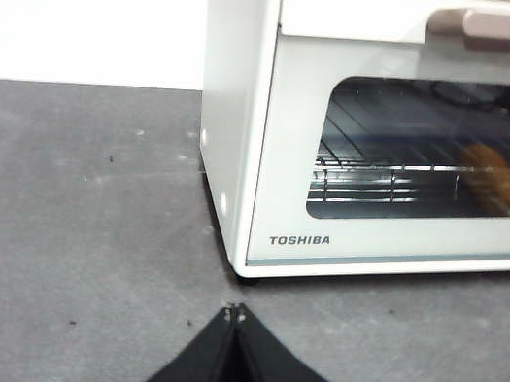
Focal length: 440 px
Shifting the gripper to the camera's right: is that moving closer to the oven at x=319, y=106?
=> yes
Sliding the handle at x=481, y=29 straight sideways out of the frame, which way is the shorter trip, right or left?
=> right
